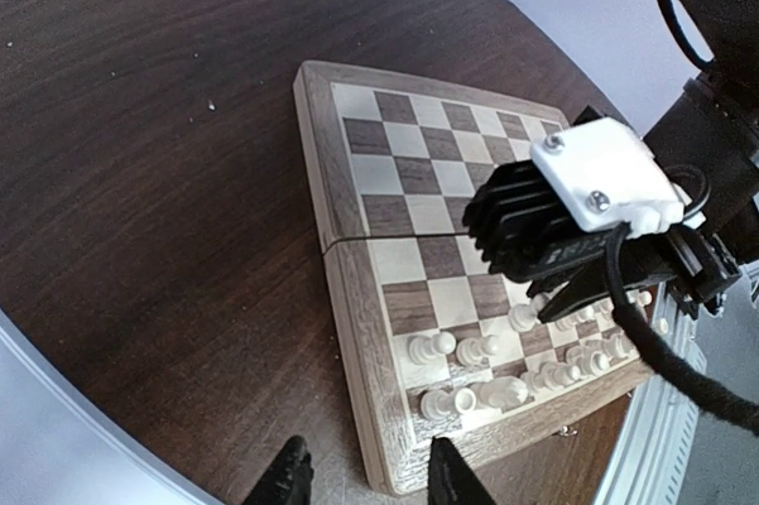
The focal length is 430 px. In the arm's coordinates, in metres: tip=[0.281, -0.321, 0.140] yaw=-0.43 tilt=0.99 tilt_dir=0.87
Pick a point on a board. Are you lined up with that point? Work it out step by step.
Board: pixel (400, 148)
Where the gripper would land if lowered vertically: (275, 450)
Gap right in the image ≈ 0.062 m
Gap up in the image ≈ 0.194 m
Image right, in the arm's axes = (cos(yaw), sin(yaw)) = (cos(-0.43), sin(-0.43)) = (0.909, -0.417)
Image up, in the arm's axes = (-sin(yaw), cos(yaw)) = (0.417, 0.909)
Move = gap right × image right + gap up × image up = 0.062 × (0.909, -0.417) + 0.194 × (0.417, 0.909) = (0.137, 0.150) m
New position = tip + move = (0.281, -0.321) + (0.137, 0.150) = (0.418, -0.171) m
Length of the move = √(0.137² + 0.150²) = 0.203 m
Lined up (within 0.02 m)? 0.203 ≥ 0.02, so no
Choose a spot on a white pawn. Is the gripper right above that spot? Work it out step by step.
White pawn: pixel (423, 349)
Where the gripper would land if lowered vertically: (275, 450)
Gap right in the image ≈ 0.074 m
Gap up in the image ≈ 0.058 m
Image right, in the arm's axes = (cos(yaw), sin(yaw)) = (cos(-0.43), sin(-0.43)) = (0.909, -0.417)
Image up, in the arm's axes = (-sin(yaw), cos(yaw)) = (0.417, 0.909)
Move = gap right × image right + gap up × image up = 0.074 × (0.909, -0.417) + 0.058 × (0.417, 0.909) = (0.091, 0.022) m
New position = tip + move = (0.281, -0.321) + (0.091, 0.022) = (0.372, -0.299) m
Length of the move = √(0.091² + 0.022²) = 0.094 m
Lined up (within 0.02 m)? 0.094 ≥ 0.02, so no
